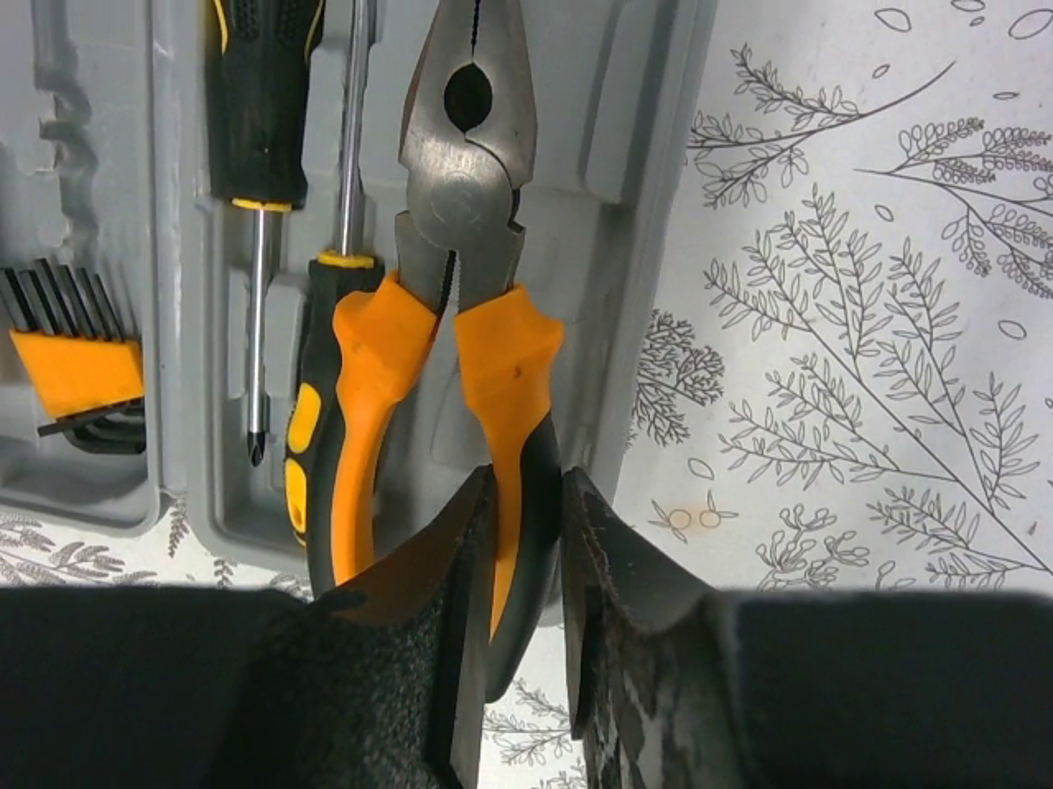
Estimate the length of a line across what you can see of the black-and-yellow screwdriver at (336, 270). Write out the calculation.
Actual span ≈ 1.8 cm
Endpoints: (309, 267), (383, 277)
Span in the image = sqrt((383 - 309)^2 + (277 - 267)^2) = 75 px
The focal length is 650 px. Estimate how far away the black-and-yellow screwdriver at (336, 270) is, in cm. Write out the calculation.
Distance from the camera = focal length * actual span / span in the image = 650 * 1.8 / 75 = 15.6 cm
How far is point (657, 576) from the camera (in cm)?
8.4
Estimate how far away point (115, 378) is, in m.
0.189
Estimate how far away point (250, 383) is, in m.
0.177
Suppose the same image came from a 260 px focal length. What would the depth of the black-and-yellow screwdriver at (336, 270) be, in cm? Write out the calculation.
Distance from the camera = focal length * actual span / span in the image = 260 * 1.8 / 75 = 6.2 cm
